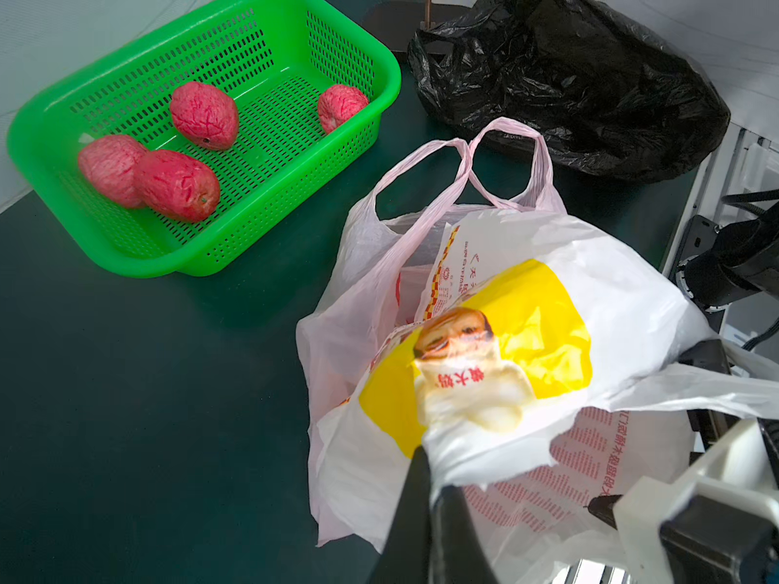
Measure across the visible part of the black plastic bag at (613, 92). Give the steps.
True size ≈ 36.3 cm
Edges: (415, 35), (727, 125)
Size in the image = sqrt((727 - 415)^2 + (125 - 35)^2) = 325 px
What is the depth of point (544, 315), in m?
0.098
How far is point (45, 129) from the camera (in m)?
0.340
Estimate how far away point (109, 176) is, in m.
0.348
